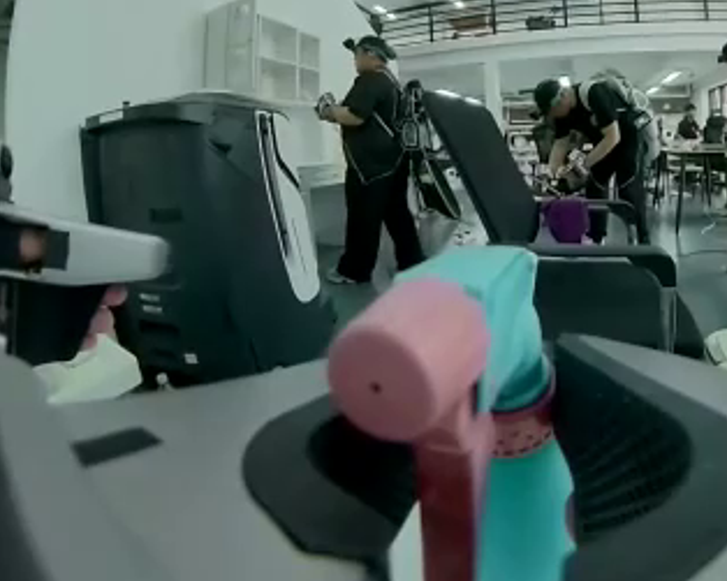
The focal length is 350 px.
Tell me if the point at [510, 109] is nearer to the camera than 850 centimetres.
Yep.
Of the point at [244, 77] and the point at [237, 290], is the latter farther from the camera?
Nope.
How far back from the lens is the point at [278, 153]? No need to be exact.
Approximately 133 centimetres.
Estimate the distance from the camera to the point at [223, 373]. No need to be exact.
Approximately 122 centimetres.
Is the point at [563, 218] out past 40 centimetres from the camera?
Yep.
Range to the point at [626, 107]? No need to be exact.
Approximately 136 centimetres.
Find the real distance, not the image one, between the point at [237, 290] and the point at [223, 373]. No need to be exact.
Approximately 27 centimetres.
How far does the point at [563, 218] sit from the point at [626, 107]? No need to be exact.
Approximately 119 centimetres.
